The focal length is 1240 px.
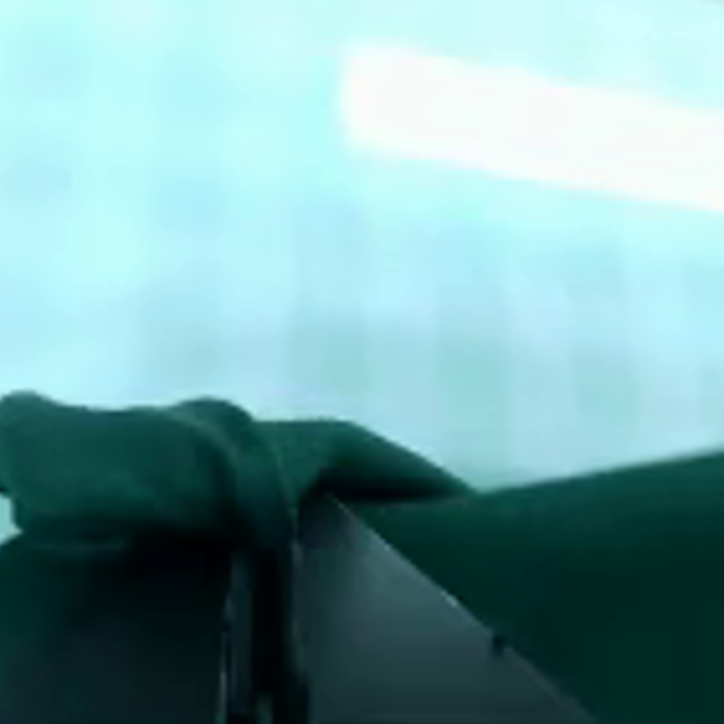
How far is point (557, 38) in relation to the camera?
2.424 ft

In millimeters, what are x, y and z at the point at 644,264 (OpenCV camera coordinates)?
(157, -55, 700)

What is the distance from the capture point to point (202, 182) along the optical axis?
0.612m

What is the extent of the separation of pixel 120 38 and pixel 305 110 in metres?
0.104

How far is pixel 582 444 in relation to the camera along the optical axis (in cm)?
63.7

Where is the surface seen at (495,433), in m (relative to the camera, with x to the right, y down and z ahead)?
(0.066, 0.036, 0.620)

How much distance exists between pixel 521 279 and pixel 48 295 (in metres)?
0.252

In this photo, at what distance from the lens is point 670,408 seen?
2.188 ft

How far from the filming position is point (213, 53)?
644 mm

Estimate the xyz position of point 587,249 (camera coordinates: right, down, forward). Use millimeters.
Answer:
(124, -62, 688)

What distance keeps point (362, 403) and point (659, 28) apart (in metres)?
0.341

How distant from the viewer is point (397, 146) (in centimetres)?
66.7

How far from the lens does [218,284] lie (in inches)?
23.49

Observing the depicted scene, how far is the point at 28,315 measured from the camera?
0.552 meters

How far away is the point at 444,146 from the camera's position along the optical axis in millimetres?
678

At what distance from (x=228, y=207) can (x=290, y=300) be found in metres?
0.056

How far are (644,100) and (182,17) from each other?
0.931 ft

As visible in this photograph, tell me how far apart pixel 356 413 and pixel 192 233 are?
0.119 metres
